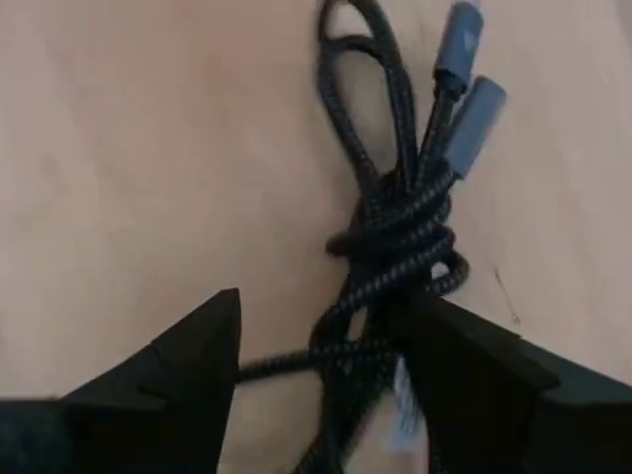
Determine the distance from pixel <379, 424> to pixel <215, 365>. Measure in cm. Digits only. 8.4
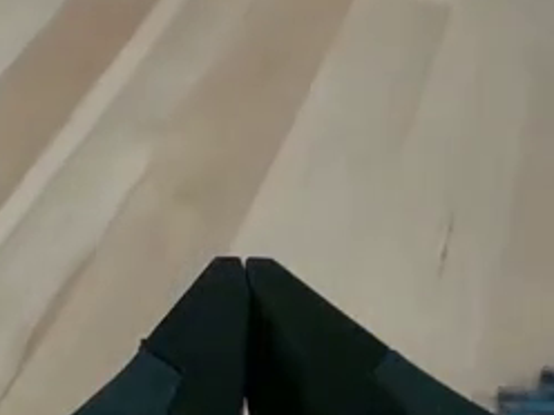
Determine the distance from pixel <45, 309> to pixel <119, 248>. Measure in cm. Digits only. 3.6
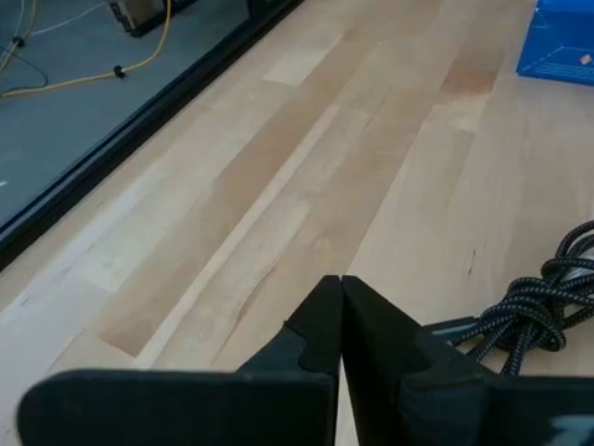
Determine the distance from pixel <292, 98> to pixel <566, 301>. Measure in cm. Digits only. 30.2
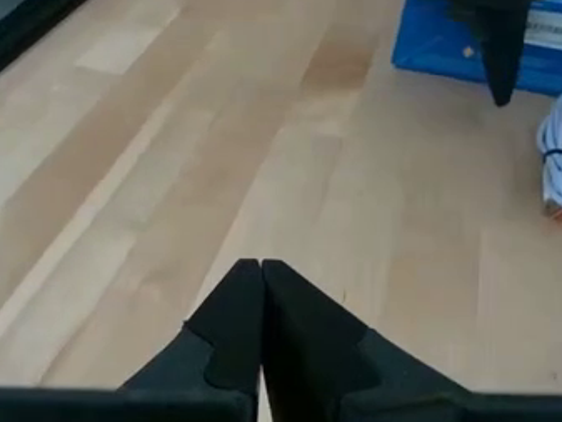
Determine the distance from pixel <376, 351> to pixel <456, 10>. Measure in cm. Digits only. 36.5
